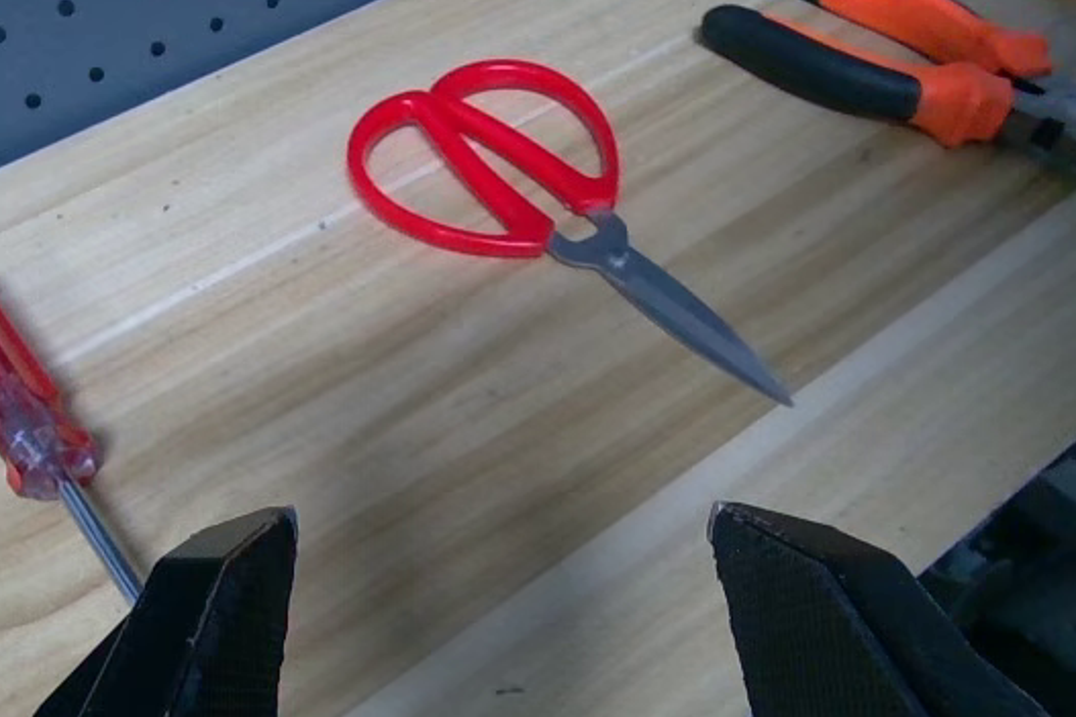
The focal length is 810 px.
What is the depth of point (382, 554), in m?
0.195
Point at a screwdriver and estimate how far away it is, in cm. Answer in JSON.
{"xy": [3, 391], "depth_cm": 21.1}
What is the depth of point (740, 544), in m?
0.098
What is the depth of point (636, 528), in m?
0.197
